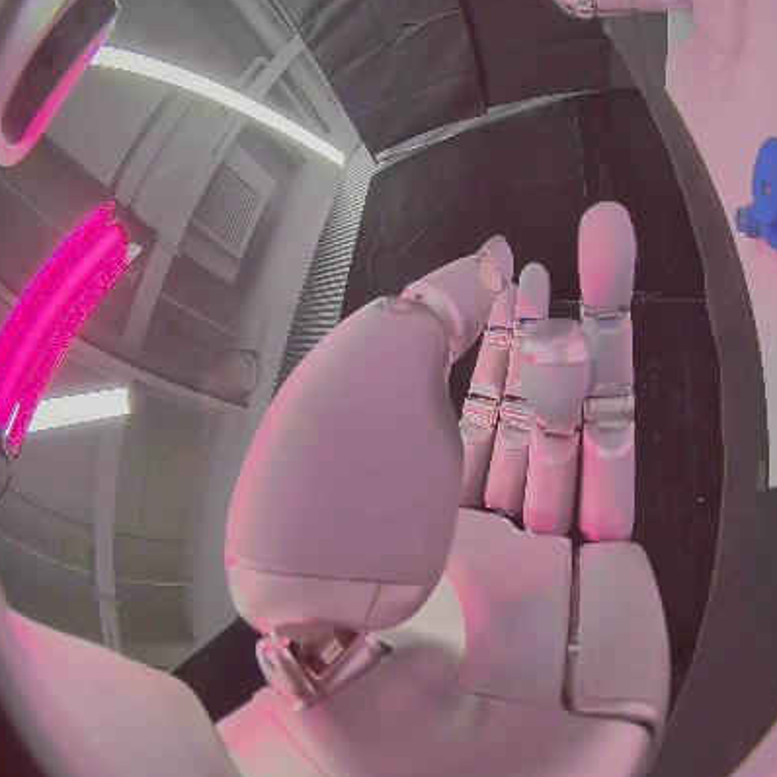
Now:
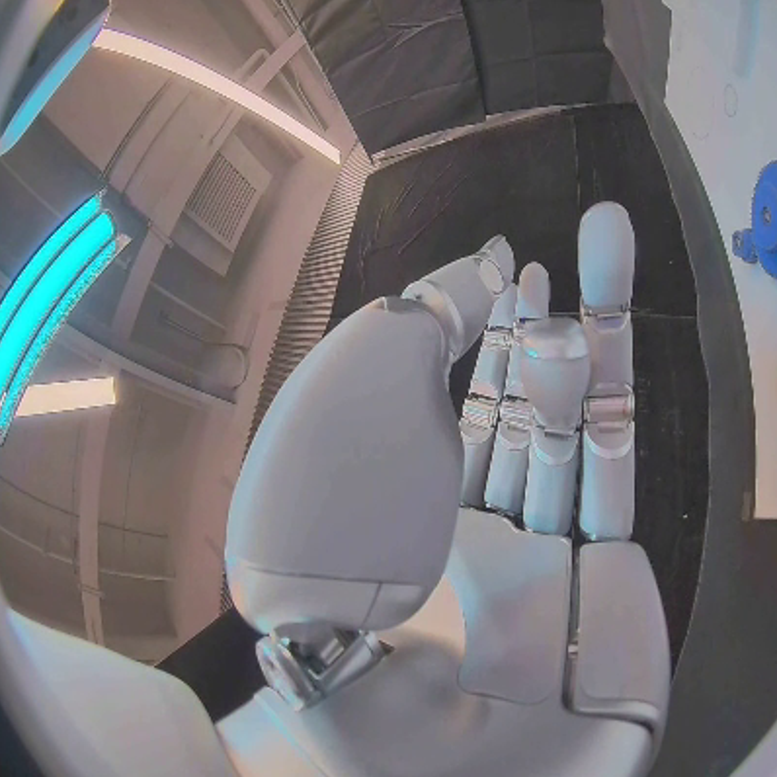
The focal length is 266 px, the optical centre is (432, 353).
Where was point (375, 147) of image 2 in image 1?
[378, 147]
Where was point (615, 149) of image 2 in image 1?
[618, 134]
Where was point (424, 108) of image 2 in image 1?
[425, 105]
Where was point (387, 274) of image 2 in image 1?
[394, 272]
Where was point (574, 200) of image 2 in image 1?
[579, 188]
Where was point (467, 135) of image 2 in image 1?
[470, 129]
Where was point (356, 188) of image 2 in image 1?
[361, 188]
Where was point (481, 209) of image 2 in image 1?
[486, 202]
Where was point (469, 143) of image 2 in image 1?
[472, 137]
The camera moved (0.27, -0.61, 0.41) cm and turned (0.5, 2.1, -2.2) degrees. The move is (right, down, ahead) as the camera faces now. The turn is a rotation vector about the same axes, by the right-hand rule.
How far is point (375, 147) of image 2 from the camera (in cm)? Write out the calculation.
Same point in image 1: (378, 147)
Lens distortion: too large to triangulate
Depth ≈ 122.5 cm
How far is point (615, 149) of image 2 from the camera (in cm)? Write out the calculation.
Same point in image 1: (618, 134)
Lens distortion: too large to triangulate
Depth ≈ 71.9 cm
